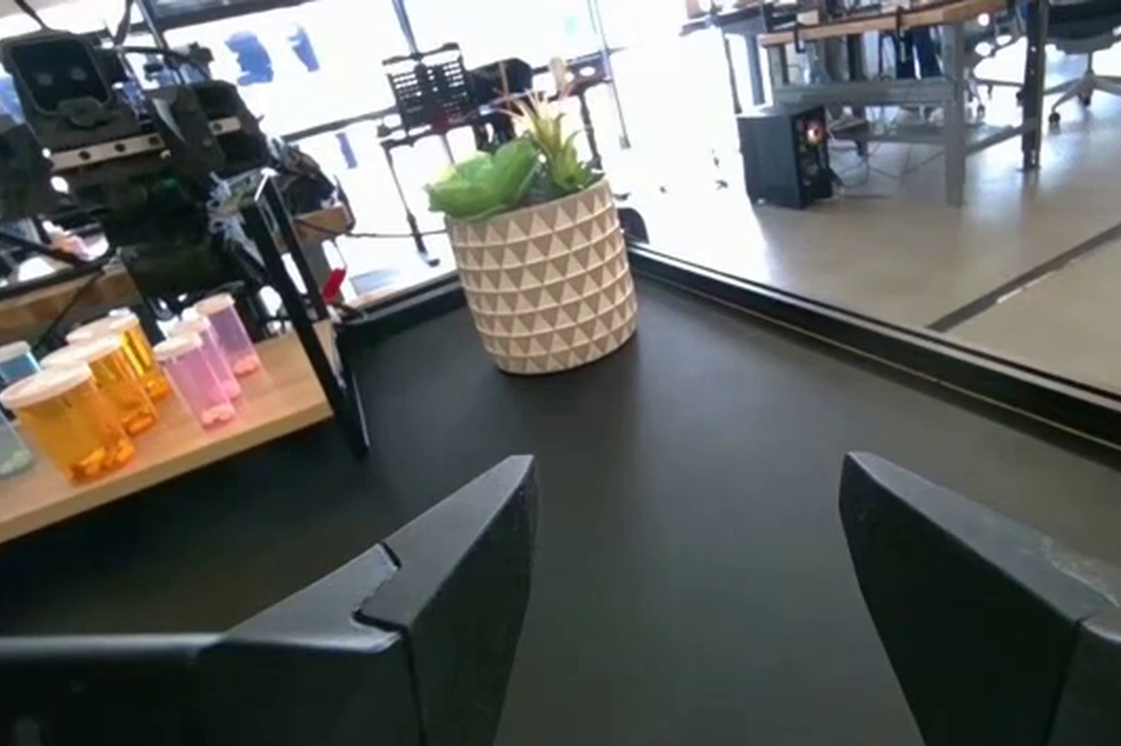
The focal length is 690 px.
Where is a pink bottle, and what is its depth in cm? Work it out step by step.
Location: (178, 350)
Edge pixels: (173, 337), (216, 424)
Apparent size = √((216 - 173)² + (424 - 337)²) = 97 px
True size ≈ 6.4 cm
Distance from the camera = focal length × true size / apparent size = 690 × 6.4 / 97 = 45.5 cm
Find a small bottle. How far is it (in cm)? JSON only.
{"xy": [20, 357], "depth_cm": 51.3}
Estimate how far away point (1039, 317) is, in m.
1.99
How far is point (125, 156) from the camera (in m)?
0.44
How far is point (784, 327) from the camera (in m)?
0.51
